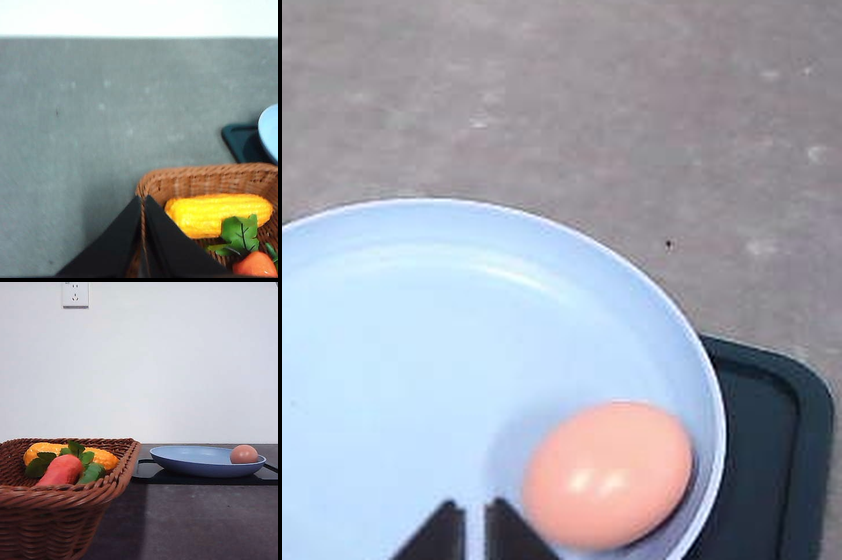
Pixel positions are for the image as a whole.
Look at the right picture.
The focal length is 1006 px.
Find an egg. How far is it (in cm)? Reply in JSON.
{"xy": [608, 471], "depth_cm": 31.0}
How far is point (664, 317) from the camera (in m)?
0.373
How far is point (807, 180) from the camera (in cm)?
49.0
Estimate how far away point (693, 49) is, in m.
0.573
